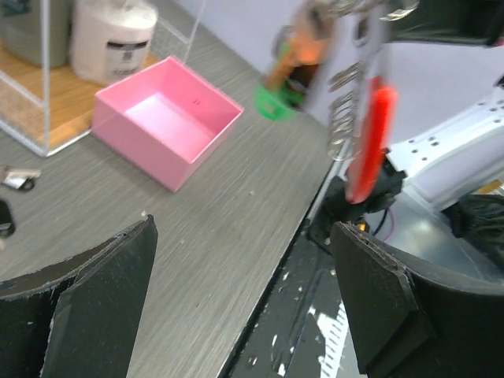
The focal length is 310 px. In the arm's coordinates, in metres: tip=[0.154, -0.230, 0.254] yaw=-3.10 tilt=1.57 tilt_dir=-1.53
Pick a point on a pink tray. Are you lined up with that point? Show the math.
Pink tray: at (169, 161)
Where the gripper would land if lowered vertically: (140, 343)
Gap right in the image ≈ -0.018 m (as if seen from straight overhead; perspective puts the point's pixel right of the landing spot)
Gap up in the image ≈ 0.206 m
Image right, in the arm's axes = (cos(yaw), sin(yaw)) = (cos(-3.10), sin(-3.10)) = (-0.999, -0.042)
Image up, in the arm's axes = (-sin(yaw), cos(yaw)) = (0.042, -0.999)
Move = gap right × image right + gap up × image up = -0.018 × (-0.999, -0.042) + 0.206 × (0.042, -0.999) = (0.027, -0.205) m
Target = tip + move = (0.154, -0.230) + (0.027, -0.205) = (0.181, -0.435) m
Length of the move = √(0.027² + (-0.205)²) = 0.207 m
Lined up (within 0.02 m)? 0.207 ≥ 0.02, so no
